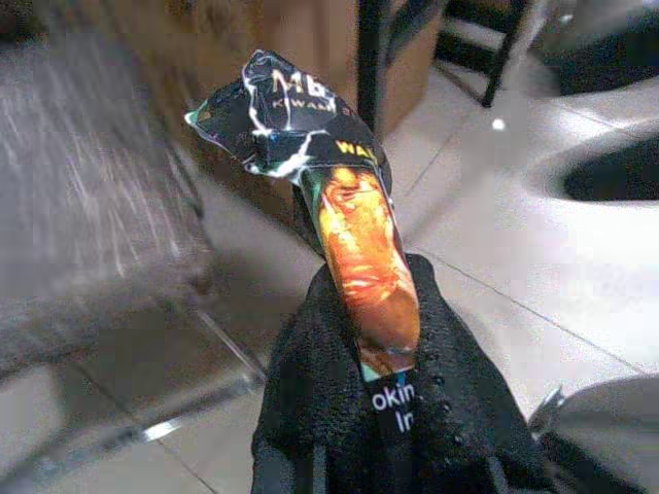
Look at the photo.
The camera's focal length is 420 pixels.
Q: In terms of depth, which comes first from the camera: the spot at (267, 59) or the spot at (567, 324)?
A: spot at (267, 59)
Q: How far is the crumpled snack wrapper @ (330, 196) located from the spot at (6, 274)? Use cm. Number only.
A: 37.5
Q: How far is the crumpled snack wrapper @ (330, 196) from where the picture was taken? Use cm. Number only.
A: 6.8
